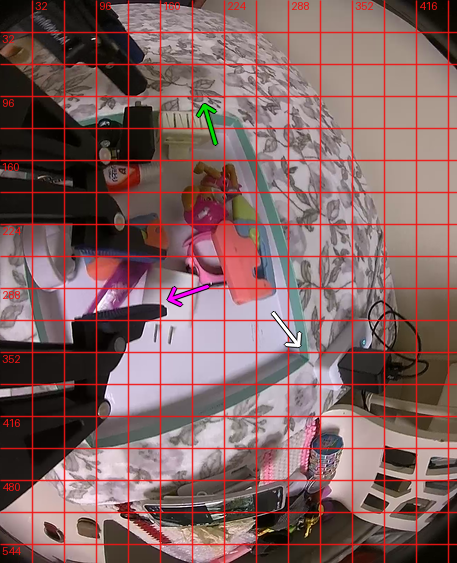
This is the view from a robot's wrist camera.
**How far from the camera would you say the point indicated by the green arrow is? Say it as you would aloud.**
Twenty-two centimetres

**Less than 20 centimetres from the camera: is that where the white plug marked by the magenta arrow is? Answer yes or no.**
Yes

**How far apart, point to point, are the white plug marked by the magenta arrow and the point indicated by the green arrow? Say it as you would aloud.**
Twenty-six centimetres

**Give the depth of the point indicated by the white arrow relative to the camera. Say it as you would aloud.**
Twenty-one centimetres

